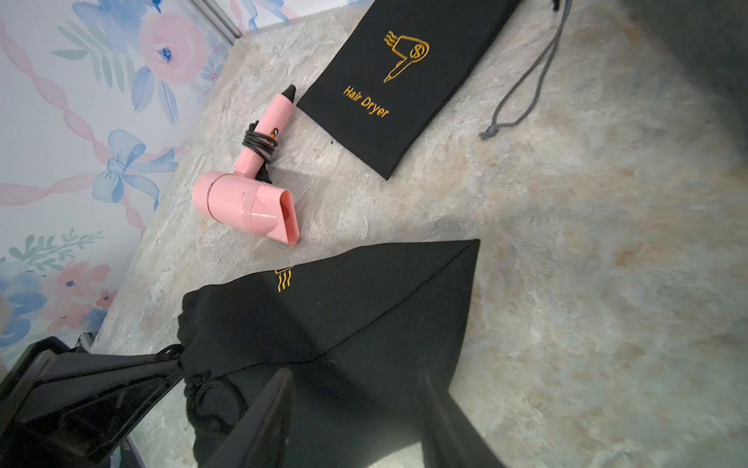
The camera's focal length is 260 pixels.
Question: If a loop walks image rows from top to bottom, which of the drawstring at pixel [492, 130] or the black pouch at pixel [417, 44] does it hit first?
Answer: the black pouch

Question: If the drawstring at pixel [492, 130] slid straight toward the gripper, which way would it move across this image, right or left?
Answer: left

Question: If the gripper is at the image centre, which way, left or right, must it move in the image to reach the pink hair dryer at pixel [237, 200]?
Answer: left

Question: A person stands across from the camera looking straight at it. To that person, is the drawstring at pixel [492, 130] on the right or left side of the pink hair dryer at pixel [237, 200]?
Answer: left

